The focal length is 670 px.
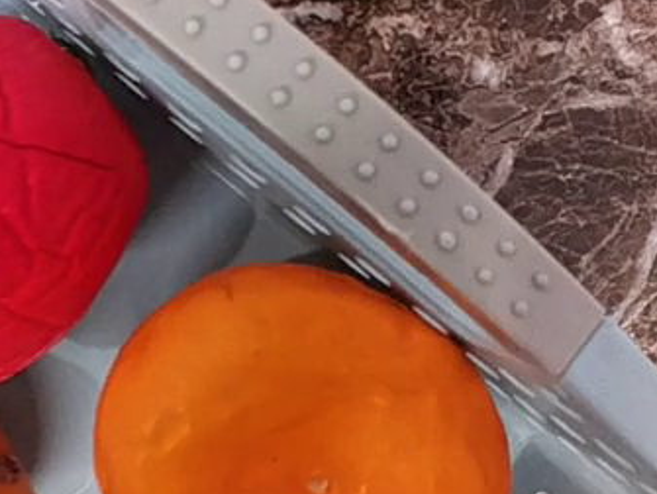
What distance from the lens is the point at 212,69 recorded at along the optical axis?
0.239ft

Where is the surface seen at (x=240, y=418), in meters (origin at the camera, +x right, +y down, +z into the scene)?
(-0.014, 0.028, 0.105)

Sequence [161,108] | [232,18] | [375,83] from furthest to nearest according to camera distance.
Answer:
[375,83]
[161,108]
[232,18]

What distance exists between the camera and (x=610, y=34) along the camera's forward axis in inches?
6.61

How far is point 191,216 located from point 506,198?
7.9 centimetres

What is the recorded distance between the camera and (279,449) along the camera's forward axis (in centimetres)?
10.5

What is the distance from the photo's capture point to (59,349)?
15.3cm

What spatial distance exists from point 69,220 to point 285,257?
0.062 meters

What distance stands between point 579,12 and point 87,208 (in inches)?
5.35

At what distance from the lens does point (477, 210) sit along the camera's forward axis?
0.078 meters

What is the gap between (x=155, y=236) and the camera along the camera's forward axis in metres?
0.154

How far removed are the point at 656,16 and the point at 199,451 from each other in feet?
0.542

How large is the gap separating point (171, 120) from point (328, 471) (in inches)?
3.11

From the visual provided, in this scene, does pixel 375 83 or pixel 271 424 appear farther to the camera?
pixel 375 83

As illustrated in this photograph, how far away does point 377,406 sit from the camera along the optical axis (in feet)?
0.352

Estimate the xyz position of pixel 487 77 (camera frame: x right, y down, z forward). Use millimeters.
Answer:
(40, -43, 164)

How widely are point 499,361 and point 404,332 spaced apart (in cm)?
1.8

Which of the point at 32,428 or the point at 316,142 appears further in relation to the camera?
the point at 32,428

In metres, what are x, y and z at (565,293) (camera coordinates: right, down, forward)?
(0.030, 0.006, 0.081)

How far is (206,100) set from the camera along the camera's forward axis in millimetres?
86

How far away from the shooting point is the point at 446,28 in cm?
16.2

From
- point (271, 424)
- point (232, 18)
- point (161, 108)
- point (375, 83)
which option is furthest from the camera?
point (375, 83)

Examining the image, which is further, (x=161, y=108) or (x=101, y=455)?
(x=161, y=108)
